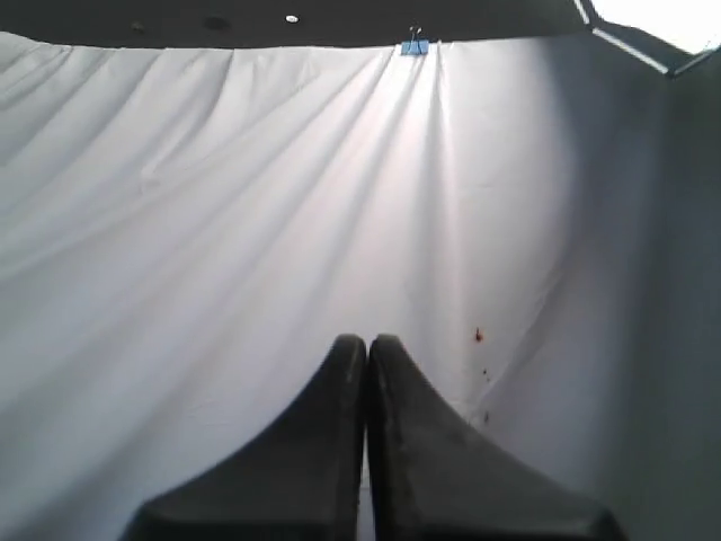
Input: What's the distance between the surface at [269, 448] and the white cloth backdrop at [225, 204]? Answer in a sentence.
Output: The 3D distance between the surface at [269, 448] and the white cloth backdrop at [225, 204] comes to 1.022 m.
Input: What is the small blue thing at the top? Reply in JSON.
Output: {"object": "clip"}
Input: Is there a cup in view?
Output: No, there is no cup in view.
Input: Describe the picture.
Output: A draped white cloth hangs from a dark edge, held by a small clip, with dark gripper fingers in the foreground at the bottom.
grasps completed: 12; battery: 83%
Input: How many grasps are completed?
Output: 12 grasps are completed.
